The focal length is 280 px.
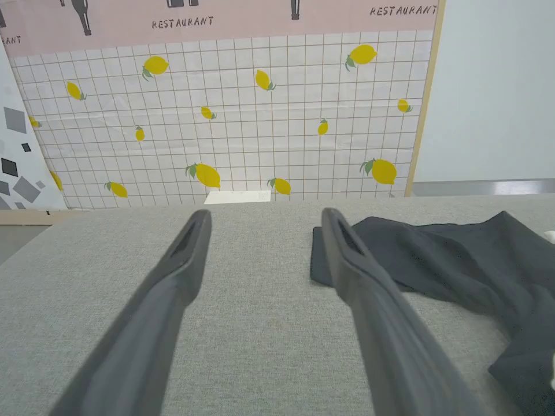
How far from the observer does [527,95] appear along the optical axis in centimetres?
104.7

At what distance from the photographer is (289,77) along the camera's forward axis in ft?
2.734

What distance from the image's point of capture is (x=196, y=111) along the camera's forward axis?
2.878 ft

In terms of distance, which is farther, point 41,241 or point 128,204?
point 128,204

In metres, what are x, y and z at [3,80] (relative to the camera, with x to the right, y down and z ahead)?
(-0.883, -0.413, 0.806)

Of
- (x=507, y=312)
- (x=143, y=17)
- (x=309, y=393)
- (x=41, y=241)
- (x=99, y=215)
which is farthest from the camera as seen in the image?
(x=143, y=17)

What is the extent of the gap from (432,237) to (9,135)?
4.220ft

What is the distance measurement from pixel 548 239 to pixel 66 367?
0.508m

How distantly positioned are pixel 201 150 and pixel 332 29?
1.749 feet

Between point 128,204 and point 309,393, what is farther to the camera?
point 128,204

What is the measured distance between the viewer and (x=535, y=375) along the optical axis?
0.636ft

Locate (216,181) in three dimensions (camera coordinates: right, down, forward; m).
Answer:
(-0.220, -0.095, 1.001)

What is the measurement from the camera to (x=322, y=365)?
21.8 centimetres

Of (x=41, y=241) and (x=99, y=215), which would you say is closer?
(x=41, y=241)

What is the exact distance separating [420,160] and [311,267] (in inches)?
40.89

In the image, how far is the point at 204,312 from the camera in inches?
10.21

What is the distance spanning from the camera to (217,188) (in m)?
1.016

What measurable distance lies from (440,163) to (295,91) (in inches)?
27.51

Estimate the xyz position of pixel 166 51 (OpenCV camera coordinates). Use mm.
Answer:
(-326, -460, 789)

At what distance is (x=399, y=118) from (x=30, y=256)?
0.950 m

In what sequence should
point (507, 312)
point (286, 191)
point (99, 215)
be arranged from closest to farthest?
point (507, 312)
point (99, 215)
point (286, 191)

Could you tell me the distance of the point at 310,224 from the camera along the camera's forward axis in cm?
39.7

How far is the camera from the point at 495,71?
3.310 ft
